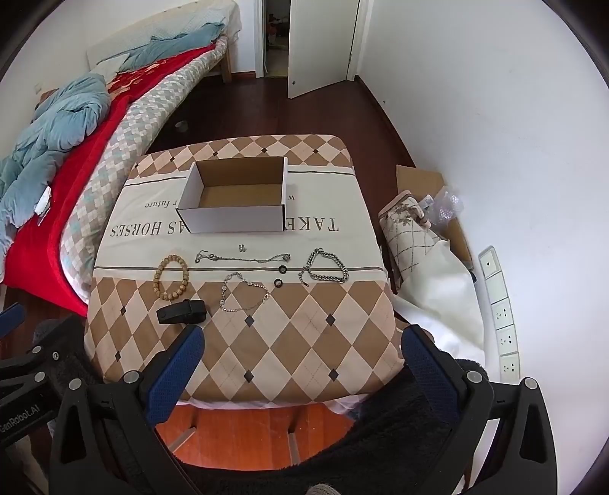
(1) Estimate depth: the spot at pixel 364,369.
Solution: 1 ft
(2) How far does the spot at pixel 308,83 lie from the point of view of this shot?
Solution: 5 ft
(3) Next: the spot at pixel 409,195 or the spot at pixel 362,118, which is closer to the camera?
Solution: the spot at pixel 409,195
(4) Is the spot at pixel 331,131 less than 10 ft away from where the picture was taken?
Solution: yes
(5) Please compare the spot at pixel 253,188 and the spot at pixel 391,133 and say which is nearer to the camera.
Solution: the spot at pixel 253,188
